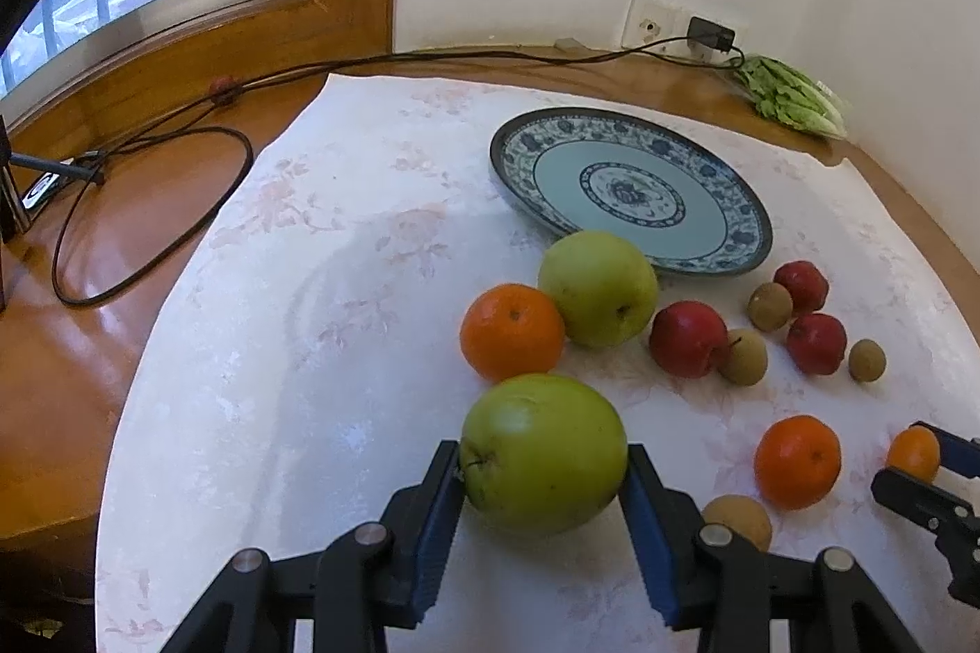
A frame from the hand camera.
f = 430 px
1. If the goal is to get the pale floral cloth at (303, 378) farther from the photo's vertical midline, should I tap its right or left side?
right
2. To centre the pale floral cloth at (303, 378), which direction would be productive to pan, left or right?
left
